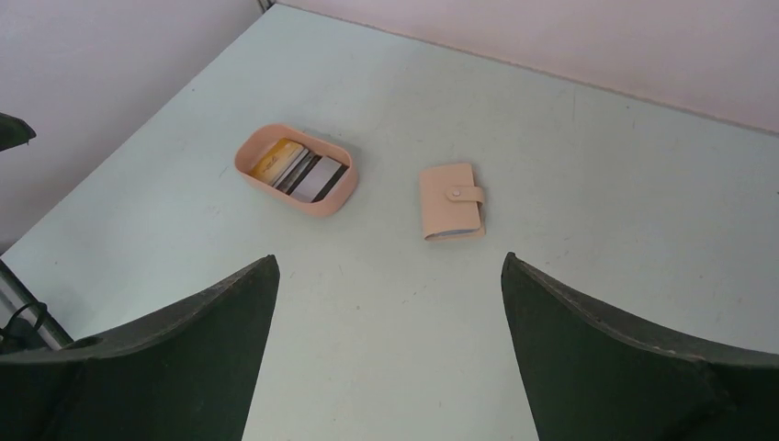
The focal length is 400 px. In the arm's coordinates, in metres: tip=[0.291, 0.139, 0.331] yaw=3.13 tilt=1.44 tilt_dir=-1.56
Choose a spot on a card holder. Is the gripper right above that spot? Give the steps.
Card holder: pixel (450, 193)
Where the gripper would land: (449, 391)
Offset right in the image ≈ 0.021 m
Offset up in the image ≈ 0.233 m
Image right, in the arm's axes = (cos(yaw), sin(yaw)) = (cos(3.13), sin(3.13)) = (-1.000, 0.012)
Image up, in the arm's axes = (-sin(yaw), cos(yaw)) = (-0.012, -1.000)
Move = offset right * image right + offset up * image up = 0.021 * (-1.000, 0.012) + 0.233 * (-0.012, -1.000) = (-0.024, -0.233) m
Target = tip + move = (0.291, 0.139) + (-0.024, -0.233) = (0.267, -0.094) m
Length of the move = sqrt((-0.024)^2 + (-0.233)^2) = 0.234 m
Lined up (within 0.02 m)? 0.234 >= 0.02, so no
